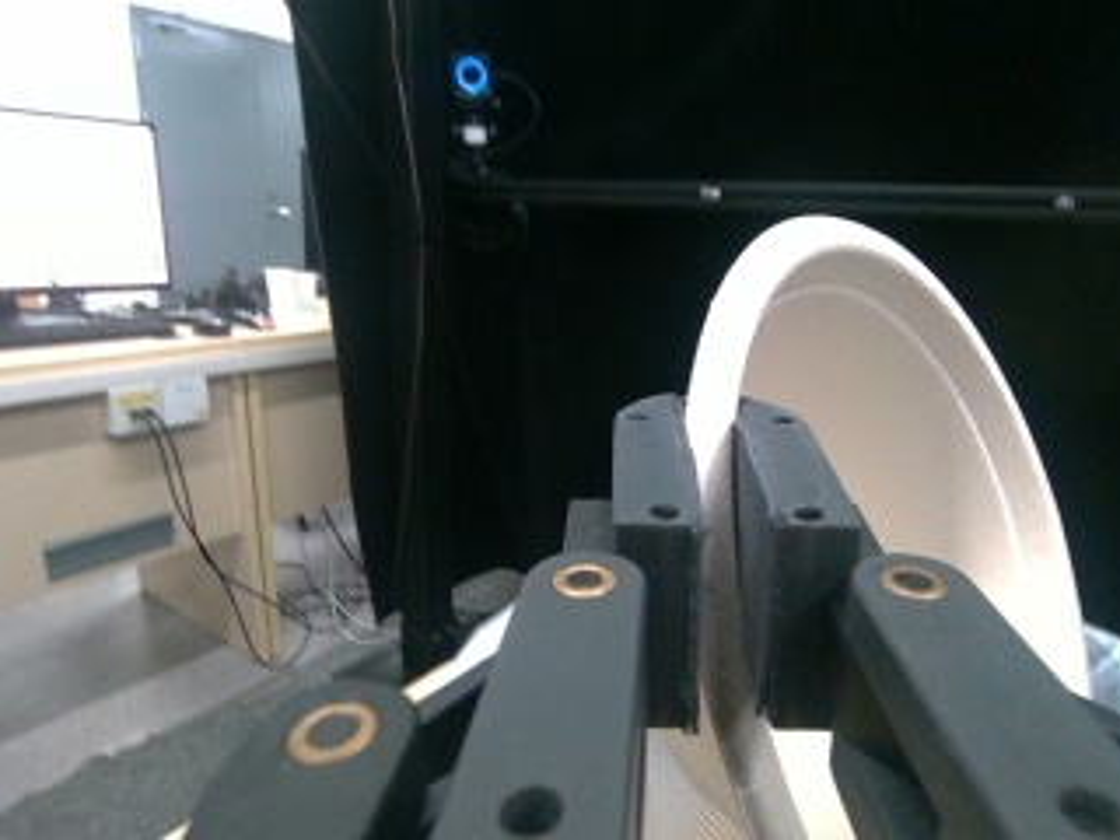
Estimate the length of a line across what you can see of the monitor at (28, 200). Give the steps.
Physical size ≈ 34.0 cm
Endpoints: (28, 113), (28, 292)
Size in the image = 292 − 113 = 179 px
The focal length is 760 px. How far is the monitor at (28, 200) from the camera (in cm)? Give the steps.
Depth = focal length × physical size ÷ size in the image = 760 × 34.0 ÷ 179 = 144.4 cm
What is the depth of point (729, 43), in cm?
117.3
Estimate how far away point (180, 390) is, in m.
1.423
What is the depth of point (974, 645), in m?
0.063
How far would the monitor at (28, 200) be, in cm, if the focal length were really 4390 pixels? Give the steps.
Depth = focal length × physical size ÷ size in the image = 4390 × 34.0 ÷ 179 = 833.9 cm
